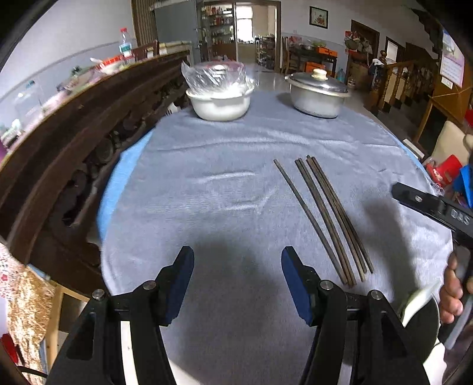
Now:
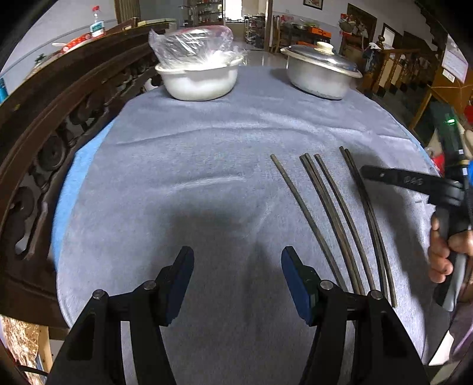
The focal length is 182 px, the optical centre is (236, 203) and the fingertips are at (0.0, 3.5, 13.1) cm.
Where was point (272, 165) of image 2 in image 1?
[275, 166]
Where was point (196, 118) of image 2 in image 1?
[219, 134]
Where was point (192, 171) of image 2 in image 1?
[217, 169]
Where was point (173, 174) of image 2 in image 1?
[202, 171]
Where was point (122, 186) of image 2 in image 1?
[165, 178]
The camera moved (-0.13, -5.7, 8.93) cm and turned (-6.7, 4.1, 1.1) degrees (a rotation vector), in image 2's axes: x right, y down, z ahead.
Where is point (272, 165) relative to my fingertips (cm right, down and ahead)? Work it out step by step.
In image 1: (275, 166)
Lens distortion: small
With the camera's turn undone = (275, 166) rotated by (6.7, -4.1, -1.1) degrees = (262, 143)
Disparity in y = 143 - 165 = -22 px
Pixels from centre = 143 - 203 = -60 px
Depth = (focal length * move down - pixels from centre * move ahead) / disparity = (182 * (-5.7) - (-60) * 8.93) / (-22) = (-1037.4 - (-535.8)) / (-22) = -501.6 / (-22) = 22.8 cm
Right of the camera: about 4.8 cm
Down from the camera: about -4.9 cm
From the fingertips = (right, down, depth) - fingertips = (4.8, -4.9, 22.8) - (0.0, 3.5, 13.1) = (4.8, -8.4, 9.7) cm
Would the fingertips close on that exact spot? no
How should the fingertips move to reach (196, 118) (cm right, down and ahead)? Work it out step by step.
In image 1: (219, 134)
Lens distortion: too large to triangulate
Depth by eye: about 28.0 cm
Right of the camera: about -6.8 cm
Down from the camera: about -14.4 cm
From the fingertips = (right, down, depth) - fingertips = (-6.8, -14.4, 28.0) - (0.0, 3.5, 13.1) = (-6.8, -17.9, 14.9) cm
Would the fingertips close on that exact spot? no
